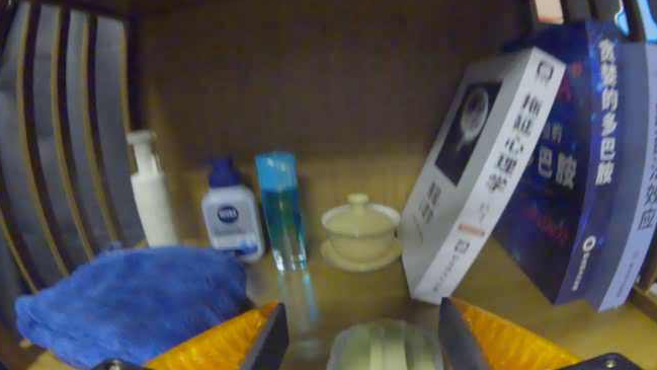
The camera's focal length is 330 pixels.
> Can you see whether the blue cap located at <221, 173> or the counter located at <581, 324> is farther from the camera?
The more distant is the blue cap.
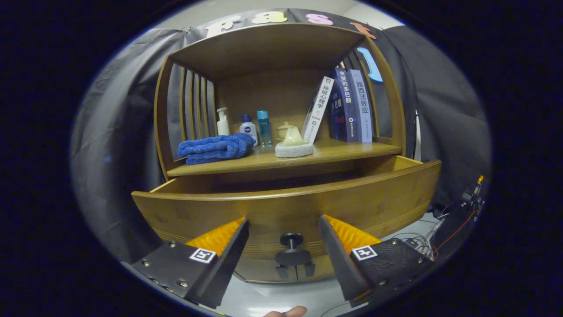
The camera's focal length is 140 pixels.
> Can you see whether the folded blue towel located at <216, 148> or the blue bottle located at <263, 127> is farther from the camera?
The more distant is the blue bottle.
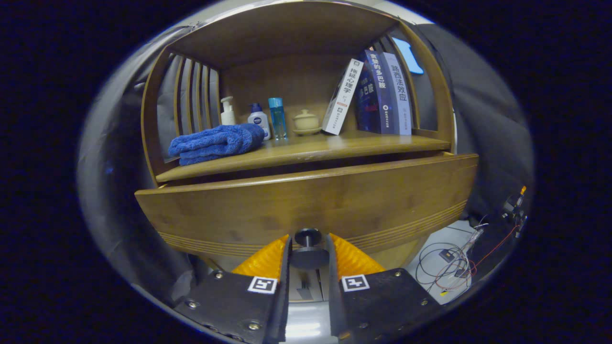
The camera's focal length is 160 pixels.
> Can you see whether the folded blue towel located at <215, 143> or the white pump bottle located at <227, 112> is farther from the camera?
The more distant is the white pump bottle.
